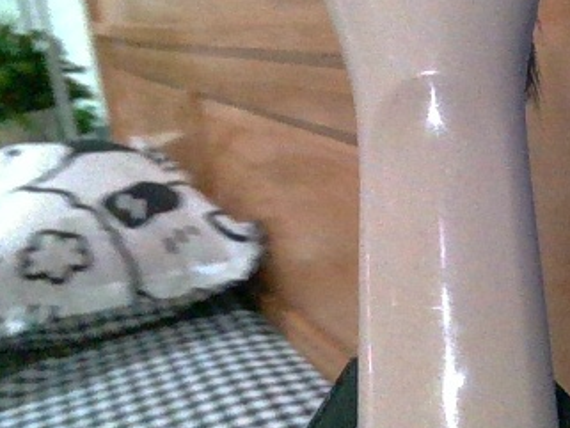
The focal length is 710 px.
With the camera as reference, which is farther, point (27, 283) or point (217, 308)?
point (217, 308)

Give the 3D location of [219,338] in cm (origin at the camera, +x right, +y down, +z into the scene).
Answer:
(-7.4, 14.4, 83.5)

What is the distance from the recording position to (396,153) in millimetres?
93

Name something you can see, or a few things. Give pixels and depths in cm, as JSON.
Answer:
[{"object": "brush handle", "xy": [446, 150], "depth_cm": 9.0}]

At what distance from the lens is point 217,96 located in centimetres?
79.2

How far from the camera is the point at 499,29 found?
3.84 inches

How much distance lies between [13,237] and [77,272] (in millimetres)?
76

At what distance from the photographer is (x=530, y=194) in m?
0.091

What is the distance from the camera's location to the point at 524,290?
0.082m

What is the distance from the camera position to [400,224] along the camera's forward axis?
0.088m

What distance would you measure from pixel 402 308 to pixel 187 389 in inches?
26.83

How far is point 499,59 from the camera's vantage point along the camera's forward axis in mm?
96

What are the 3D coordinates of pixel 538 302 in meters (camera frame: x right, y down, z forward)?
(0.031, 0.011, 0.083)

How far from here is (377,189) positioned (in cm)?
9.4

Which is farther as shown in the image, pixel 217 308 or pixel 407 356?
pixel 217 308

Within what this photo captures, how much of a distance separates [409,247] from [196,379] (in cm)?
69.5
